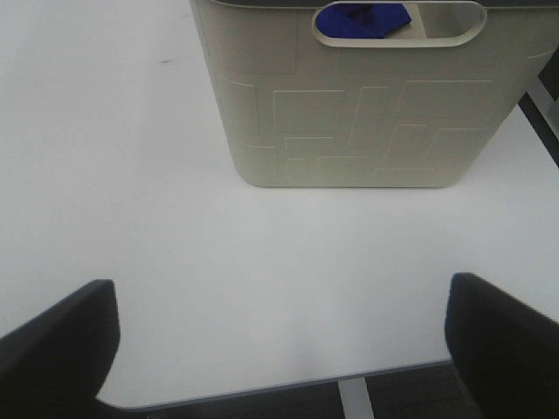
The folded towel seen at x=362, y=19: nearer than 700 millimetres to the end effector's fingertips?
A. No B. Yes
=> B
